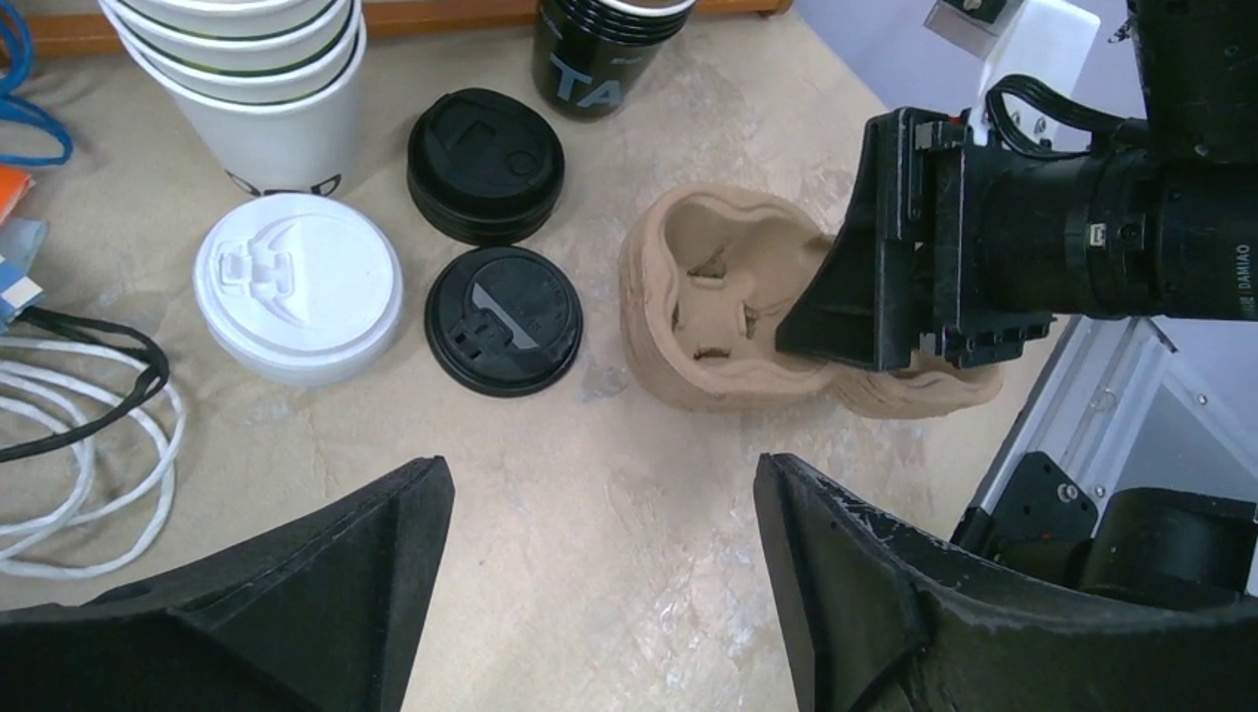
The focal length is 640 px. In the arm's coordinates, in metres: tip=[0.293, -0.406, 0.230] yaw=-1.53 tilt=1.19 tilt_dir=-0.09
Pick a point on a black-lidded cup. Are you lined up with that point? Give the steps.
Black-lidded cup: at (600, 37)
Spot straight below the gripper: (496, 533)
Gap right in the picture ≈ 0.022 m
Gap up in the picture ≈ 0.247 m
Picture right, in the arm's axes = (cos(yaw), sin(yaw)) = (cos(-1.53), sin(-1.53)) = (0.041, -0.999)
Picture up, in the arm's axes = (-sin(yaw), cos(yaw)) = (0.999, 0.041)
Move = gap right * picture right + gap up * picture up = 0.022 * (0.041, -0.999) + 0.247 * (0.999, 0.041) = (0.248, -0.012) m
Target = tip + move = (0.293, -0.406) + (0.248, -0.012) = (0.541, -0.418) m
Length of the move = sqrt(0.248^2 + (-0.012)^2) = 0.248 m
Lined up (within 0.02 m)? 0.248 >= 0.02, so no
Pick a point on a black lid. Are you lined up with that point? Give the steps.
Black lid: at (505, 304)
Spot straight below the gripper: (496, 533)
Gap right in the picture ≈ -0.007 m
Gap up in the picture ≈ 0.123 m
Picture right, in the arm's axes = (cos(yaw), sin(yaw)) = (cos(-1.53), sin(-1.53)) = (0.041, -0.999)
Picture up, in the arm's axes = (-sin(yaw), cos(yaw)) = (0.999, 0.041)
Move = gap right * picture right + gap up * picture up = -0.007 * (0.041, -0.999) + 0.123 * (0.999, 0.041) = (0.123, 0.012) m
Target = tip + move = (0.293, -0.406) + (0.123, 0.012) = (0.416, -0.394) m
Length of the move = sqrt(0.123^2 + 0.012^2) = 0.124 m
Lined up (within 0.02 m)? 0.124 >= 0.02, so no
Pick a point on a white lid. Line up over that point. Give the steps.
White lid: at (298, 267)
Spot straight below the gripper: (496, 533)
Gap right in the picture ≈ -0.107 m
Gap up in the picture ≈ 0.114 m
Picture right, in the arm's axes = (cos(yaw), sin(yaw)) = (cos(-1.53), sin(-1.53)) = (0.041, -0.999)
Picture up, in the arm's axes = (-sin(yaw), cos(yaw)) = (0.999, 0.041)
Move = gap right * picture right + gap up * picture up = -0.107 * (0.041, -0.999) + 0.114 * (0.999, 0.041) = (0.109, 0.112) m
Target = tip + move = (0.293, -0.406) + (0.109, 0.112) = (0.402, -0.294) m
Length of the move = sqrt(0.109^2 + 0.112^2) = 0.156 m
Lined up already (within 0.02 m)? 0.156 >= 0.02, so no
